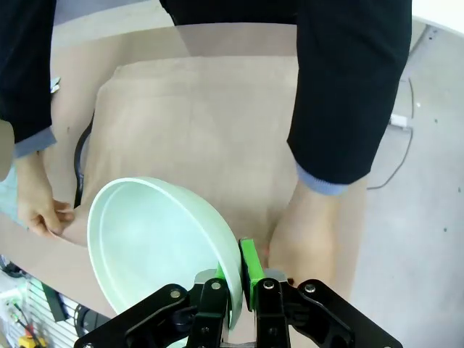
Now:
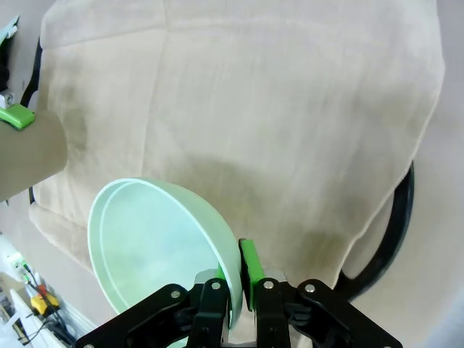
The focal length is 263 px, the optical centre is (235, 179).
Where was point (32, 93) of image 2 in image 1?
[88, 133]
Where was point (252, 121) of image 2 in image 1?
[238, 145]
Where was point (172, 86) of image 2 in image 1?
[197, 132]
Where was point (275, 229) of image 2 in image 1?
[253, 193]
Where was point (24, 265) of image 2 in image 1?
[14, 304]
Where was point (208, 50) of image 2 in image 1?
[216, 115]
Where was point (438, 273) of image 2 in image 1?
[344, 207]
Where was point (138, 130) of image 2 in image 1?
[176, 155]
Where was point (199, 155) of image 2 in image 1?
[212, 163]
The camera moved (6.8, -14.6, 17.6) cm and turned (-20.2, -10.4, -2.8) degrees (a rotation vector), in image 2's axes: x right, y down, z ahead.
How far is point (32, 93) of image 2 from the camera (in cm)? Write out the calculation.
Same point in image 1: (88, 133)
Lens distortion: too large to triangulate
Estimated depth ≈ 25.6 cm
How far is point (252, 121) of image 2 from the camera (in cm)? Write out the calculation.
Same point in image 1: (238, 145)
Lens distortion: small
With the camera's turn undone = (238, 145) rotated by (20.2, 10.4, 2.8) degrees = (295, 41)
Parallax in y = 41 − 121 = -80 px
Pixels from centre = 41 − 179 = -138 px
Depth = (focal length × move down − pixels from centre × move ahead) ÷ parallax = (263 × (-14.6) − (-138) × 17.6) ÷ (-80) = (-3839.8 − (-2428.8)) ÷ (-80) = -1411 ÷ (-80) = 17.6 cm
